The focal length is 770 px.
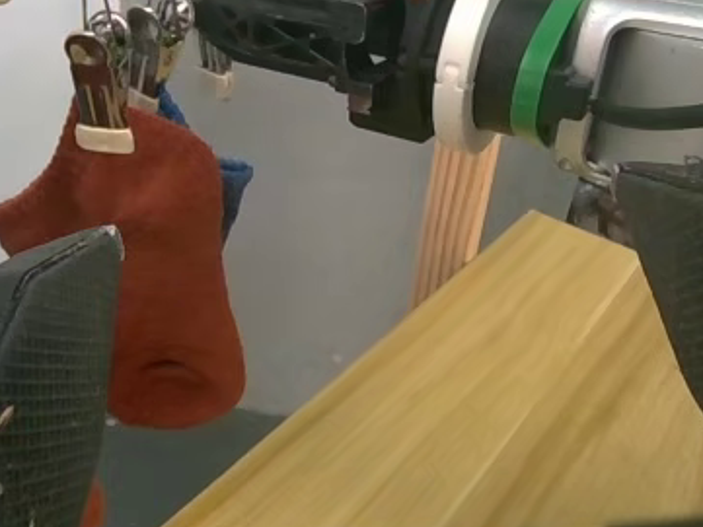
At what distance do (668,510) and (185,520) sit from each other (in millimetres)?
269

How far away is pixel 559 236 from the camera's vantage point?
0.691m

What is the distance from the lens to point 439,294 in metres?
0.597

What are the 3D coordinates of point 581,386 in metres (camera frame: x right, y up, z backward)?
(0.155, -0.081, -0.537)

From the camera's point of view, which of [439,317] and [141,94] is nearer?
[141,94]

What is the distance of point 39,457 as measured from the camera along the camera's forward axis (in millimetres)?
77

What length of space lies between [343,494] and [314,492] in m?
0.016

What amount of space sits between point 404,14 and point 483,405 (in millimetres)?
337

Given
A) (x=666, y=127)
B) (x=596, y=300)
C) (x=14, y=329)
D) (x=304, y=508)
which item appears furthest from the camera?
(x=596, y=300)

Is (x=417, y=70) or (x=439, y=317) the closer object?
(x=417, y=70)

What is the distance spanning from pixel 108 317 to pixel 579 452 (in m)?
0.432

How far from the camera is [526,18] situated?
209mm

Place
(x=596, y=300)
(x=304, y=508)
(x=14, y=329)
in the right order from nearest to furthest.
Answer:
(x=14, y=329)
(x=304, y=508)
(x=596, y=300)

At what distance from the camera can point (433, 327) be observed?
56.3 cm

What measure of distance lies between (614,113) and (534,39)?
29 millimetres

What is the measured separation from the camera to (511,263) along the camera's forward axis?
646 mm

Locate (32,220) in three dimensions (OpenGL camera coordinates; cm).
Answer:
(-10.1, 1.4, -24.0)

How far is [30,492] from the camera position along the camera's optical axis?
0.075 m

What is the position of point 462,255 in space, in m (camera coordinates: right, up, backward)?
(0.078, 0.007, -0.547)

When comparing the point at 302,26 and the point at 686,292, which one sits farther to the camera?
the point at 302,26

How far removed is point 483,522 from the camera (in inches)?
17.06

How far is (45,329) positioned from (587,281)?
1.962 ft

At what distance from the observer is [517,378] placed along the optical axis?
0.534 meters
